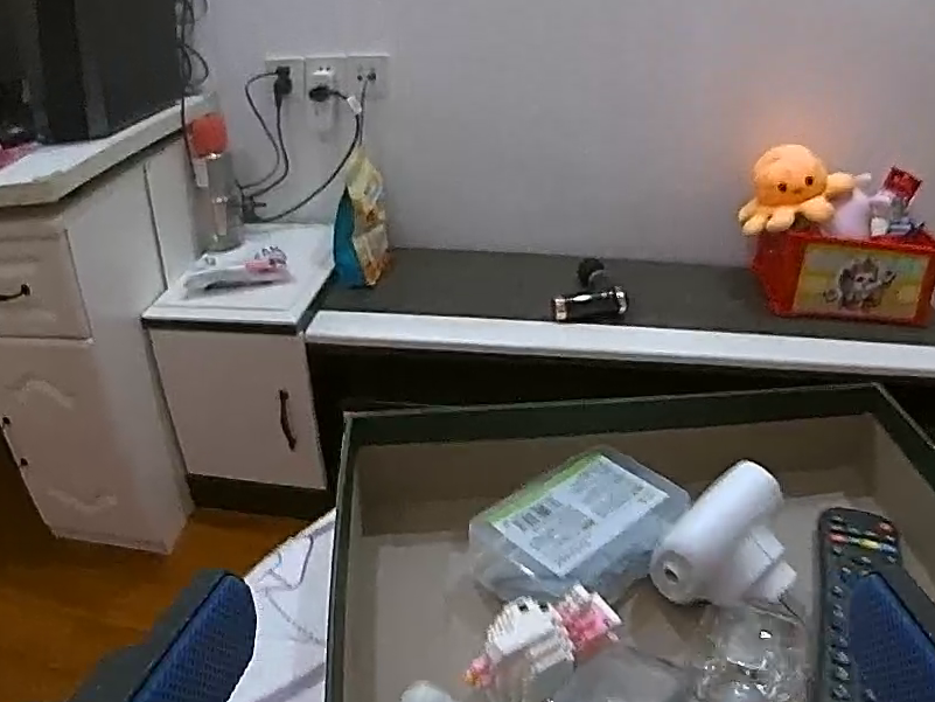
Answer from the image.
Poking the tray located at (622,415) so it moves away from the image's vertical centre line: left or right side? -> Left.
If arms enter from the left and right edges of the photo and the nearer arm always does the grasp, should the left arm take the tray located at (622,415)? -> No.
